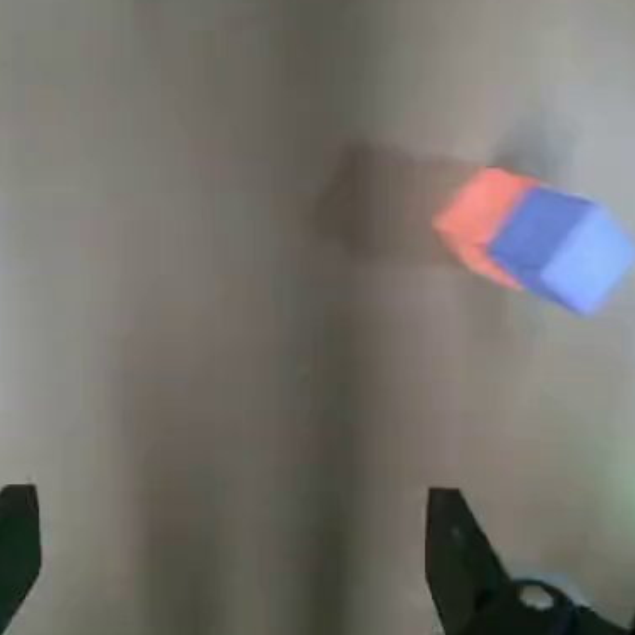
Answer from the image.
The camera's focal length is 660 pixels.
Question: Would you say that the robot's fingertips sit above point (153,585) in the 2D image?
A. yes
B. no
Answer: A

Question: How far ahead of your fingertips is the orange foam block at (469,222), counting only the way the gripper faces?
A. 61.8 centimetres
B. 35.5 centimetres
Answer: B

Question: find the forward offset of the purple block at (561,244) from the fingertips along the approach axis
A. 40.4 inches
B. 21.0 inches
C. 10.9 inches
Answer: C

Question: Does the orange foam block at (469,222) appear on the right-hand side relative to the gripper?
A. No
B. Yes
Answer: B

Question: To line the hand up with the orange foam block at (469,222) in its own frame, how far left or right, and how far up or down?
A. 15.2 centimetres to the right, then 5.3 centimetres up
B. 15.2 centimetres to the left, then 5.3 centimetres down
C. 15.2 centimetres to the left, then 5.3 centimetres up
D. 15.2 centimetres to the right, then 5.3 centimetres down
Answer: A

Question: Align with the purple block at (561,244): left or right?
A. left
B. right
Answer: B

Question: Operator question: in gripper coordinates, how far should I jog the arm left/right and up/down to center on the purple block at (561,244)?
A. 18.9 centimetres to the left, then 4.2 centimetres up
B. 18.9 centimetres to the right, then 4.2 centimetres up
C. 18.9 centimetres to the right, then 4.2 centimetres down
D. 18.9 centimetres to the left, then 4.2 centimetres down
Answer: B

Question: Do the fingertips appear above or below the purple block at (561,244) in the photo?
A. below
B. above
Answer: A

